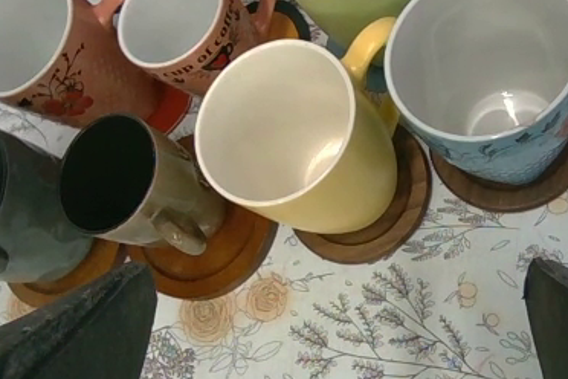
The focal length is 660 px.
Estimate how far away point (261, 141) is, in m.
0.35
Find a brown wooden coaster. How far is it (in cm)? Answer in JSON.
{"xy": [500, 197], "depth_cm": 35.6}
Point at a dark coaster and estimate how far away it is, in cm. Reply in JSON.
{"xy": [194, 277], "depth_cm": 40.7}
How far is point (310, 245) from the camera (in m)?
0.39
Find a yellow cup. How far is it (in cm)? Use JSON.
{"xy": [293, 129], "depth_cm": 36.3}
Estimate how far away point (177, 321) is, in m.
0.41
